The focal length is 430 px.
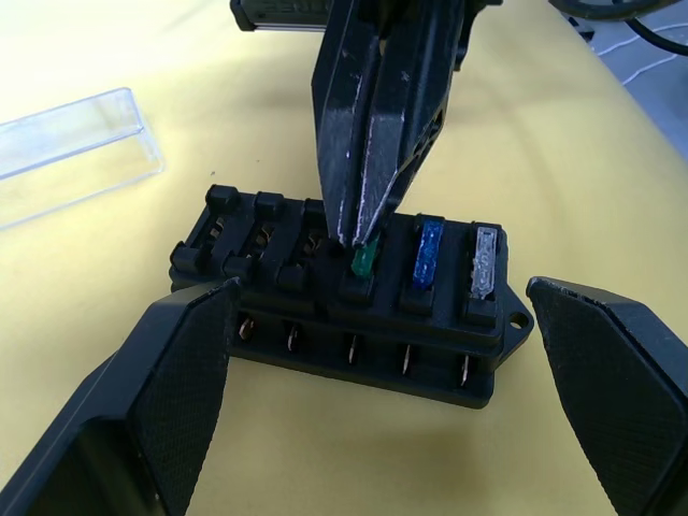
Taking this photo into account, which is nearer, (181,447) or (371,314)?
(181,447)

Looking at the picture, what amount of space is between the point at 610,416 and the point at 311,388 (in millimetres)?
82

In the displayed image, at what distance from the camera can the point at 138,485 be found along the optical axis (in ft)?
0.200

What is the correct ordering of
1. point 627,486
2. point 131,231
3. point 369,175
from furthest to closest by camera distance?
point 131,231 > point 369,175 > point 627,486

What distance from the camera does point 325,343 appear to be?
0.126 metres

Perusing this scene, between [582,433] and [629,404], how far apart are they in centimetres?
1.7

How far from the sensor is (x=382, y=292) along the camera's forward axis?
11.5cm

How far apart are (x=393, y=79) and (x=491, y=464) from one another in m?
0.100

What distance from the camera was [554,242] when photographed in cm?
15.3

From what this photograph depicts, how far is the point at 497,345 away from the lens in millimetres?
109

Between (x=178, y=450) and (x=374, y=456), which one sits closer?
(x=178, y=450)

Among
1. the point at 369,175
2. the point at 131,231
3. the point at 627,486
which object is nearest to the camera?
the point at 627,486

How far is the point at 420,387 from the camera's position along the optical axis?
0.391 ft

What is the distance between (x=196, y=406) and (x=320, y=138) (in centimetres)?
6.3

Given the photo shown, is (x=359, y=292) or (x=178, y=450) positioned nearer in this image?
(x=178, y=450)

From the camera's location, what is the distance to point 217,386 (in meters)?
0.086

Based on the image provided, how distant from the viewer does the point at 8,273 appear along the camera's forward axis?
171 millimetres

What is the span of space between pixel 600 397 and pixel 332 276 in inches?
2.70

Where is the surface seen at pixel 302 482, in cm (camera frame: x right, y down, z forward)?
(-1.1, 6.0, 11.2)

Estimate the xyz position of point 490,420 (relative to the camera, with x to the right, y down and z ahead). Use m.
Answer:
(0.042, 0.046, 0.119)

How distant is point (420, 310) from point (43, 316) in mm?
140

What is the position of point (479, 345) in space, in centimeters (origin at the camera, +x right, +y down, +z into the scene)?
(3.5, 2.3, 11.0)

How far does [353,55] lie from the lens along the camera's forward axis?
100 millimetres
